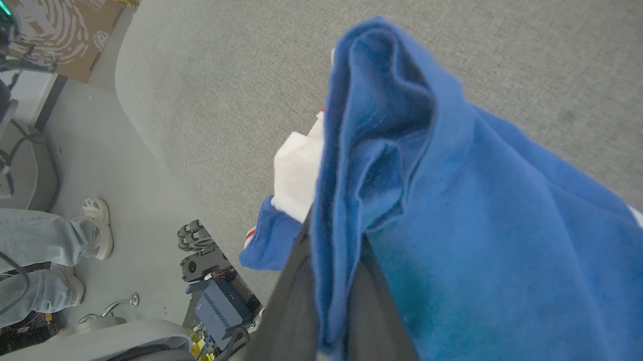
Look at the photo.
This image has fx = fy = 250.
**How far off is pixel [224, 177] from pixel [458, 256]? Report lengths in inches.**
7.6

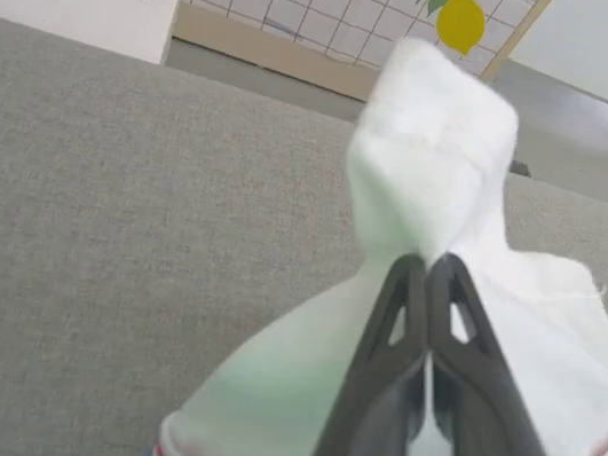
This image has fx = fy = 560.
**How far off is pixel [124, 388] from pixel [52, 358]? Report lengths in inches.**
1.1

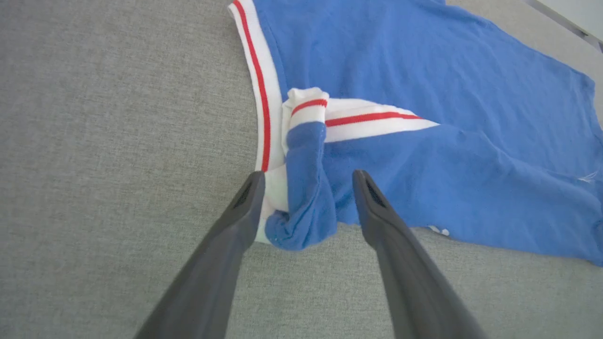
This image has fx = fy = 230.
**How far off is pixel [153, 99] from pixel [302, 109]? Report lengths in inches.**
3.9

